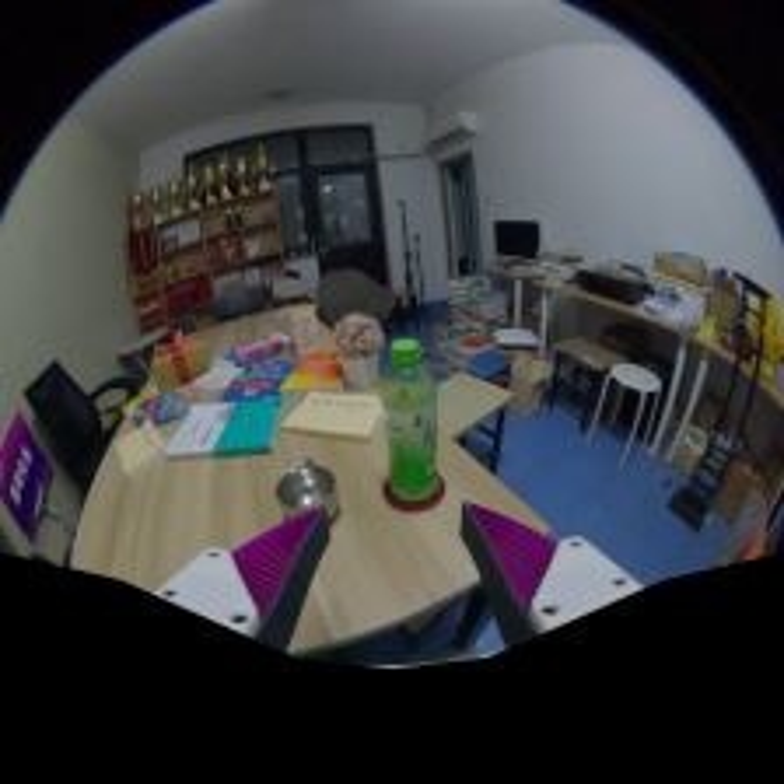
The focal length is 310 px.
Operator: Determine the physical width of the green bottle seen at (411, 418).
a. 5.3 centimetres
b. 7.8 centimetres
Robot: a
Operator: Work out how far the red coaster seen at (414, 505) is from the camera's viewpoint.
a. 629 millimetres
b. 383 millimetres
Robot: b
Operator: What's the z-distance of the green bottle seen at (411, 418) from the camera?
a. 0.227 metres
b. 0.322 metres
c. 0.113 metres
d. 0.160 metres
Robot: b
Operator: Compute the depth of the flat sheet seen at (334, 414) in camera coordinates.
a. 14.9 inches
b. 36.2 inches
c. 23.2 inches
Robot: c
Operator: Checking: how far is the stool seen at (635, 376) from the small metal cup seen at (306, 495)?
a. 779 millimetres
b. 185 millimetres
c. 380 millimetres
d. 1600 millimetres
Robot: d
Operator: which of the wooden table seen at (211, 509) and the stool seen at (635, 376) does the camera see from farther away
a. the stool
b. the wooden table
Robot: a
